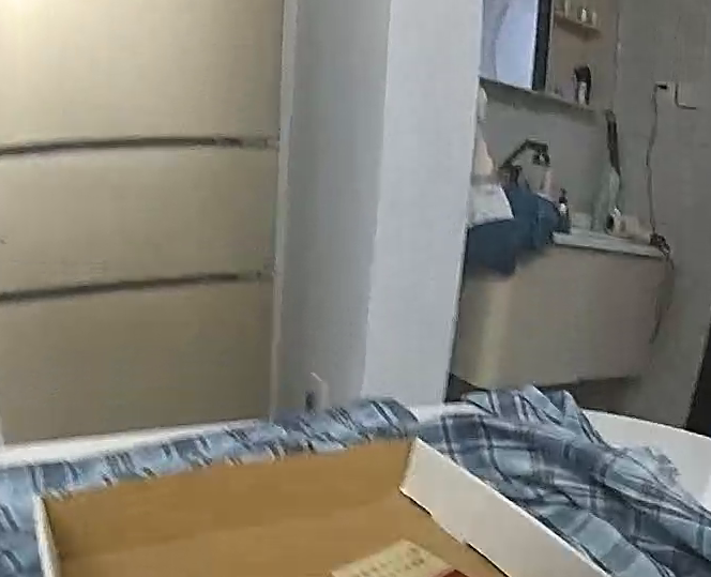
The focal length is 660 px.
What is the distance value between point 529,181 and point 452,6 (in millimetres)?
747

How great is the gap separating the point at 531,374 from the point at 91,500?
1.52 metres

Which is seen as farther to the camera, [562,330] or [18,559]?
[562,330]

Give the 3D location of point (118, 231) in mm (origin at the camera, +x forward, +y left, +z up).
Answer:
(1065, 393, 109)

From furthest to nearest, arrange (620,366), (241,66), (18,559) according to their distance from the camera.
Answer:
(620,366) > (241,66) > (18,559)

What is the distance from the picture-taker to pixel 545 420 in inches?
21.79

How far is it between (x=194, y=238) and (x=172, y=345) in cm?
19.7

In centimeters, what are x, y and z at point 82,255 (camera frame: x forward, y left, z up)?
(104.3, 45.0, 7.2)

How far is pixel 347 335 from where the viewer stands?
1.52m

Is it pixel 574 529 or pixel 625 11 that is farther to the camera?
pixel 625 11

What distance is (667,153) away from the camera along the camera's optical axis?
206.8cm

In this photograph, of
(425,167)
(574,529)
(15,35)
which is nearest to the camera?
(574,529)

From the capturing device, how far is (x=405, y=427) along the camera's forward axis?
49.3 centimetres

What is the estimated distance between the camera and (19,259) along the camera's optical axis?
3.258ft

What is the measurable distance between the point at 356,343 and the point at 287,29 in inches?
34.11

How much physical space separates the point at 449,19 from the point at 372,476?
1.23 m

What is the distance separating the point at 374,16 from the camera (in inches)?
53.83

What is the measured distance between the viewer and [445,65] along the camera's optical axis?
139.3 centimetres

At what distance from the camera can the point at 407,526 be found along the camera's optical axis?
1.246 ft

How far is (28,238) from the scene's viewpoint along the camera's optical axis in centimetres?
99.4

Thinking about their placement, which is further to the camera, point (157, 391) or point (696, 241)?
point (696, 241)

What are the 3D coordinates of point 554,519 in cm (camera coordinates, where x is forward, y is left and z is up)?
(40.7, -13.6, -14.7)

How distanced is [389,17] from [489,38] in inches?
38.63
